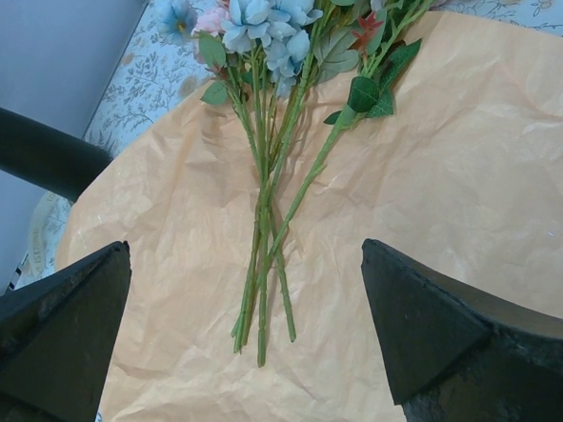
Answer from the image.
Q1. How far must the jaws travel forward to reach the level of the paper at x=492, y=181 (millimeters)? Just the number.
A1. 108

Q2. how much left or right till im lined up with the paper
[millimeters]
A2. right: 169

